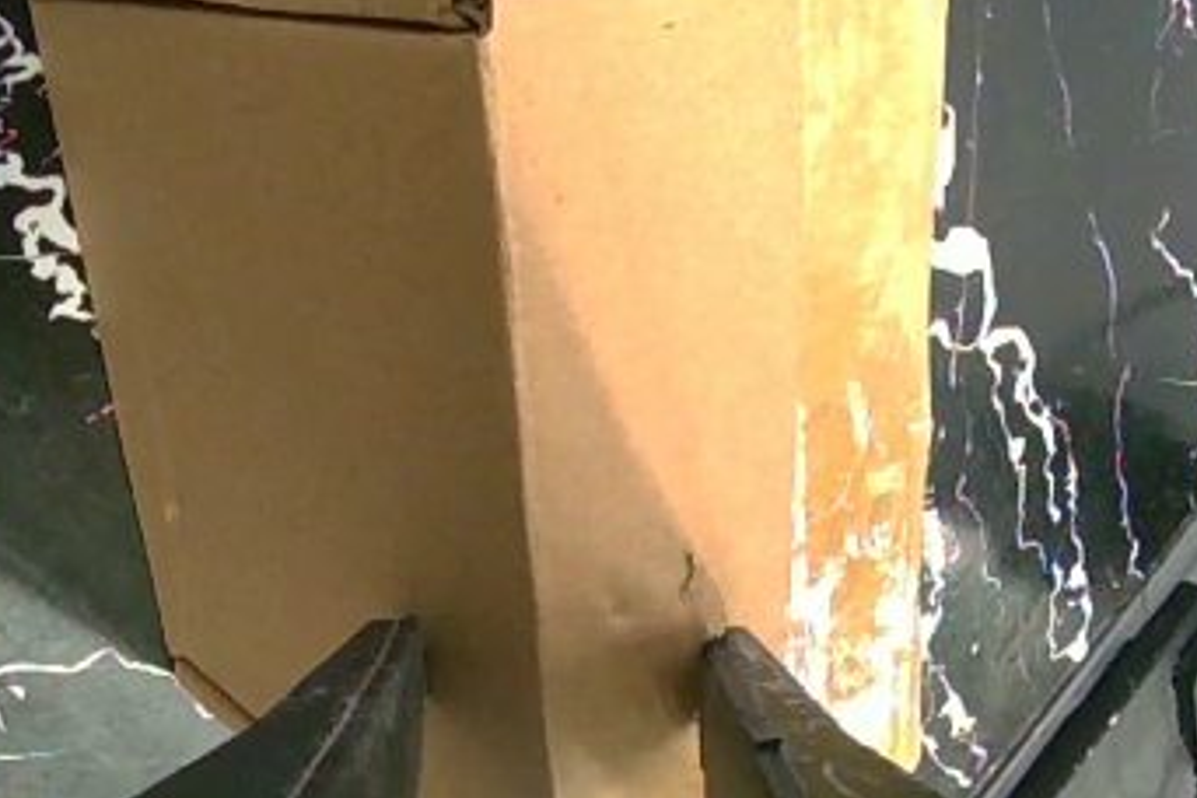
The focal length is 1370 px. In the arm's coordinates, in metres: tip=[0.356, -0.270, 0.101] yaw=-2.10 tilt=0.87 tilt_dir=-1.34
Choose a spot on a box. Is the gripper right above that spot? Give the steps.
Box: at (509, 236)
Where the gripper would land: (554, 655)
Offset right in the image ≈ -0.017 m
Offset up in the image ≈ 0.048 m
Image right, in the arm's axes = (cos(yaw), sin(yaw)) = (cos(-2.10), sin(-2.10)) = (-0.505, -0.863)
Image up, in the arm's axes = (-sin(yaw), cos(yaw)) = (0.863, -0.505)
Move = offset right × image right + offset up × image up = -0.017 × (-0.505, -0.863) + 0.048 × (0.863, -0.505) = (0.050, -0.010) m
Goal = tip + move = (0.356, -0.270) + (0.050, -0.010) = (0.406, -0.280) m
Distance to move = √(0.050² + (-0.010)²) = 0.051 m
Lined up (within 0.02 m)? 0.051 ≥ 0.02, so no
